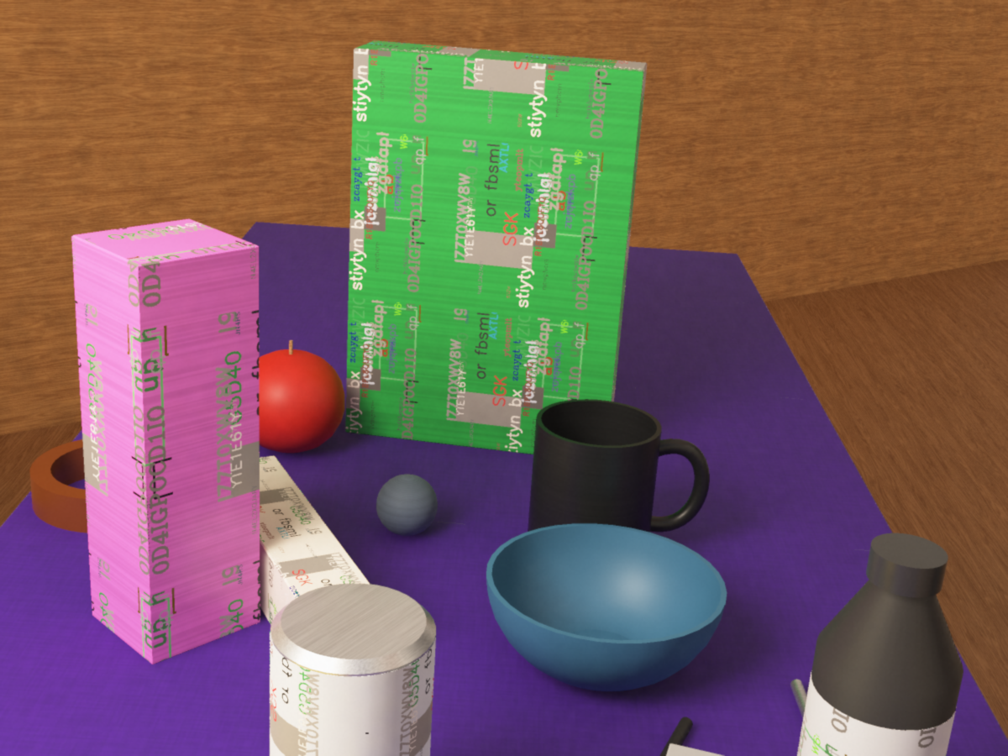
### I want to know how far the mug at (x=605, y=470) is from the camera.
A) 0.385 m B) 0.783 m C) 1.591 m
B

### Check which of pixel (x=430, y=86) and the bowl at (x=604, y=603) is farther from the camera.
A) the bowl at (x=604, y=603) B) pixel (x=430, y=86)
B

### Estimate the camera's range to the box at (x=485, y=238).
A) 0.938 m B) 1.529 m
A

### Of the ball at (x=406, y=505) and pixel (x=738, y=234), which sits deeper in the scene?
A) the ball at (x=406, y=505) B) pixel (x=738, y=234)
B

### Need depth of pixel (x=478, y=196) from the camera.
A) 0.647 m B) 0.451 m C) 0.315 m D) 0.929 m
D

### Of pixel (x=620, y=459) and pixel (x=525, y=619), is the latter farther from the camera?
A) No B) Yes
A

